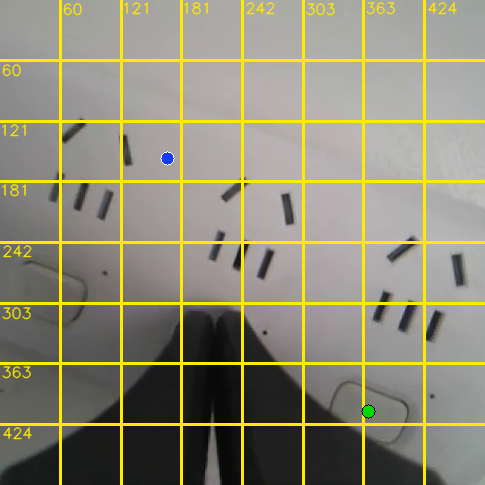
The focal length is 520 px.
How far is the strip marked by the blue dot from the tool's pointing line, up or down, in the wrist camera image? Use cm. Up by 4.4 centimetres.
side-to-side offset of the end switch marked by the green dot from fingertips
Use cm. Right by 3.9 centimetres.
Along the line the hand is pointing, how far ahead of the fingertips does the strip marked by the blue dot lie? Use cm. 3.0 centimetres.
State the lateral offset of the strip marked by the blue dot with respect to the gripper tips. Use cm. Left by 1.1 centimetres.
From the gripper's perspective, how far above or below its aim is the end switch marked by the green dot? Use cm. Down by 1.6 centimetres.
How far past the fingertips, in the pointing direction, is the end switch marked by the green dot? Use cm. 0.6 centimetres.
